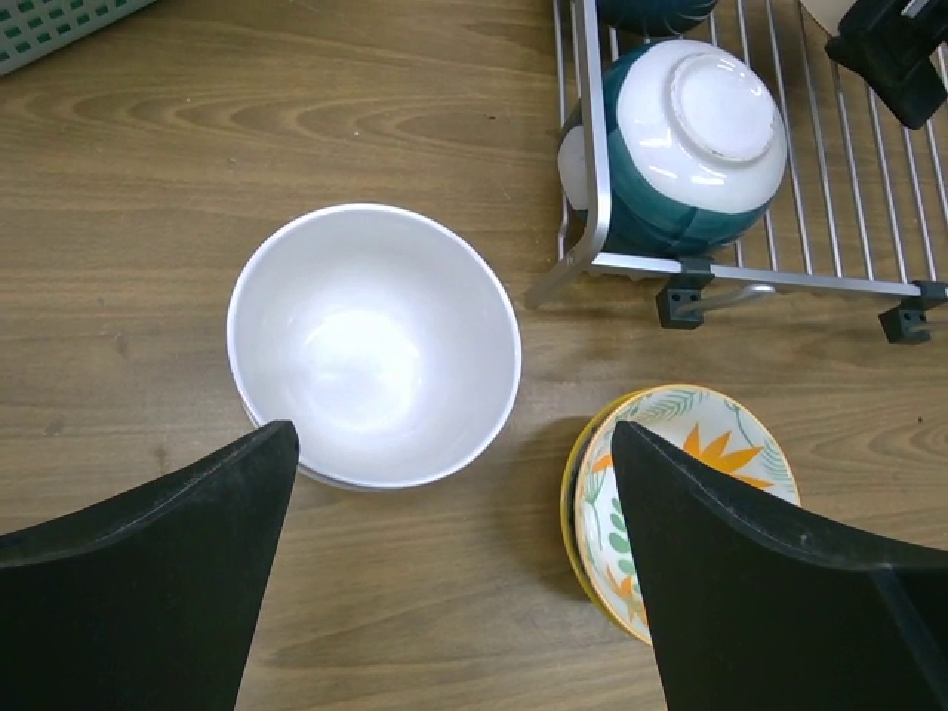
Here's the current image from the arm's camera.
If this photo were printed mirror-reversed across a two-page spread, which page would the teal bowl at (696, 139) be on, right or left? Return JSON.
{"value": "left"}
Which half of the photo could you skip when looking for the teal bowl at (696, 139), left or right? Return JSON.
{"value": "left"}
